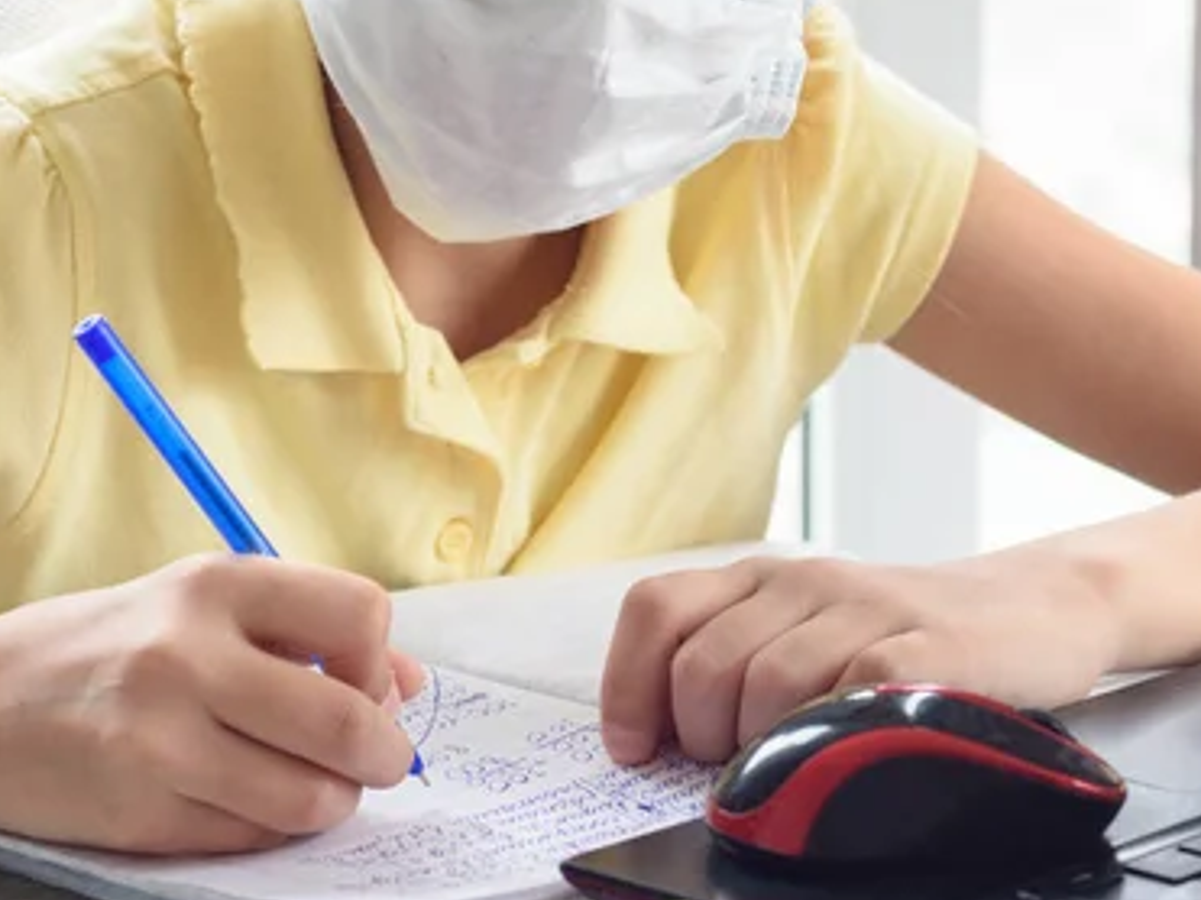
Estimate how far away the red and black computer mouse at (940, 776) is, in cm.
89.2
